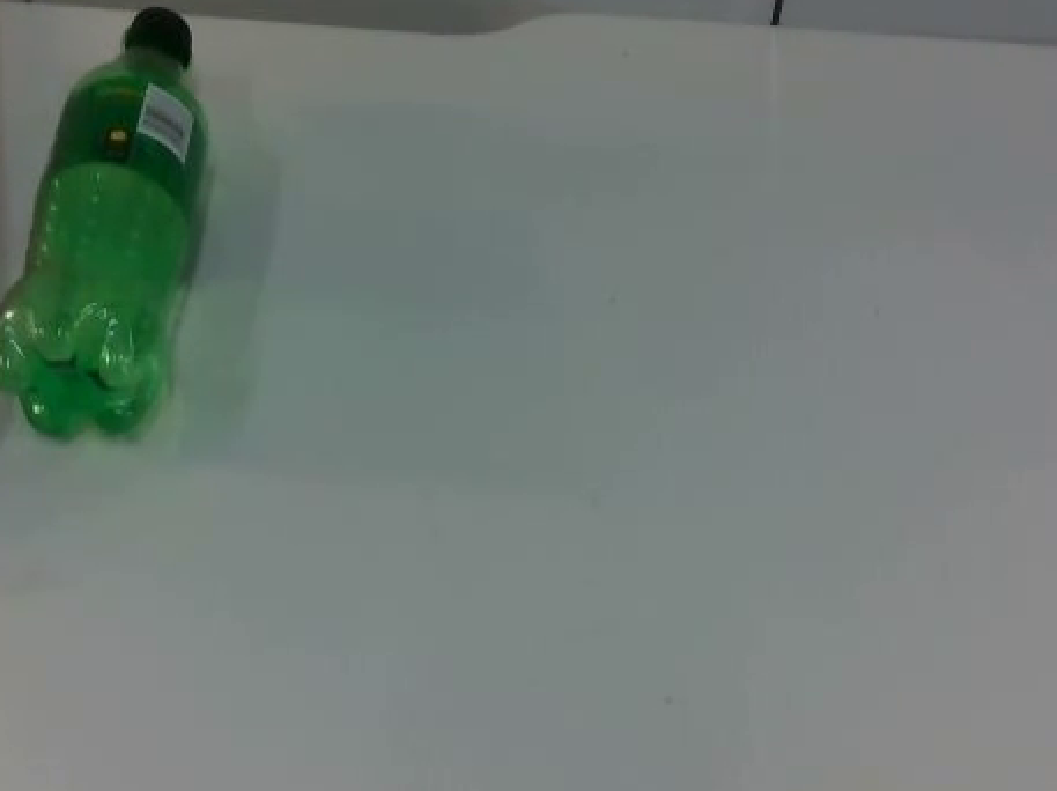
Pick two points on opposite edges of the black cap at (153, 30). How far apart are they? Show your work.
Physical size ≈ 2.7 cm
Edges: (131, 23), (191, 42)
Size in pixels = √((191 - 131)² + (42 - 23)²) = 63 px
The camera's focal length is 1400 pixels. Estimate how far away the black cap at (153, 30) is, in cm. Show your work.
Distance from the camera = focal length · physical size / size in pixels = 1400 · 2.7 / 63 = 60.0 cm
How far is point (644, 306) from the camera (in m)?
0.57
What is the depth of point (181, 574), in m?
0.48
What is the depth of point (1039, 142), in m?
0.64
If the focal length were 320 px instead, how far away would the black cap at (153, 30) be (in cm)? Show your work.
Distance from the camera = focal length · physical size / size in pixels = 320 · 2.7 / 63 = 13.7 cm
